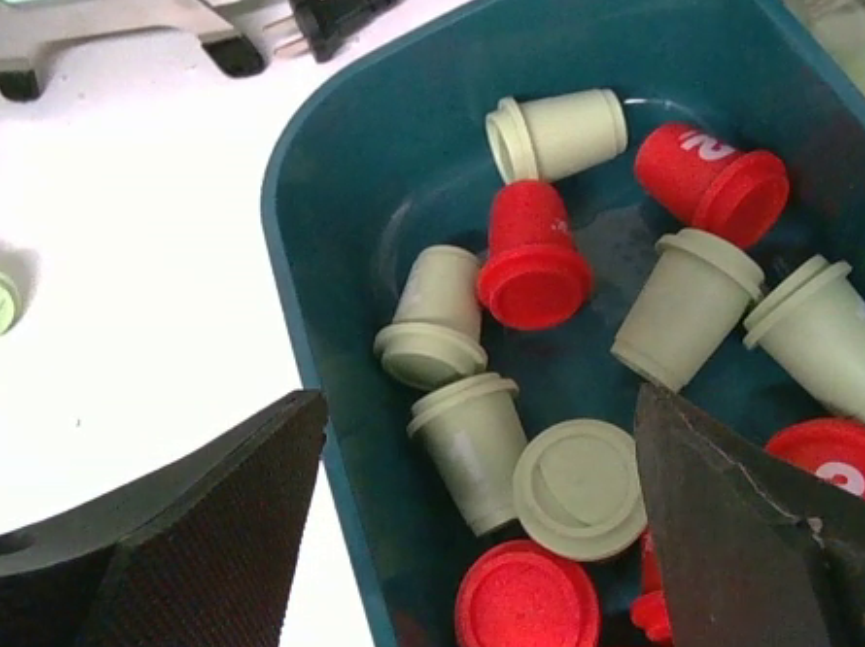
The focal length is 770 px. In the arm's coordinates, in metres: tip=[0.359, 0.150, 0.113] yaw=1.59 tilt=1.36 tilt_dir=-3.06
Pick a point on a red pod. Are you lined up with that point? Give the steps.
Red pod: pixel (537, 276)
Spot straight below the gripper: (527, 490)
Error right in the image ≈ 0.002 m
Error up in the image ≈ 0.069 m
Image right, in the arm's axes = (cos(yaw), sin(yaw)) = (cos(1.59), sin(1.59)) = (-0.019, 1.000)
Image up, in the arm's axes = (-sin(yaw), cos(yaw)) = (-1.000, -0.019)
Move = error right · image right + error up · image up = 0.002 · (-0.019, 1.000) + 0.069 · (-1.000, -0.019) = (-0.069, 0.001) m
New position = tip + move = (0.359, 0.150) + (-0.069, 0.001) = (0.290, 0.151) m
Length of the move = √((-0.069)² + 0.001²) = 0.069 m
Lined up (within 0.02 m)? 0.069 ≥ 0.02, so no
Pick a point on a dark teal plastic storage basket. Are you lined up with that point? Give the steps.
Dark teal plastic storage basket: pixel (381, 173)
Spot straight below the gripper: (527, 490)
Error right in the image ≈ -0.054 m
Error up in the image ≈ 0.123 m
Image right, in the arm's axes = (cos(yaw), sin(yaw)) = (cos(1.59), sin(1.59)) = (-0.019, 1.000)
Image up, in the arm's axes = (-sin(yaw), cos(yaw)) = (-1.000, -0.019)
Move = error right · image right + error up · image up = -0.054 · (-0.019, 1.000) + 0.123 · (-1.000, -0.019) = (-0.122, -0.056) m
New position = tip + move = (0.359, 0.150) + (-0.122, -0.056) = (0.237, 0.094) m
Length of the move = √((-0.122)² + (-0.056)²) = 0.134 m
Lined up (within 0.02 m)? 0.134 ≥ 0.02, so no
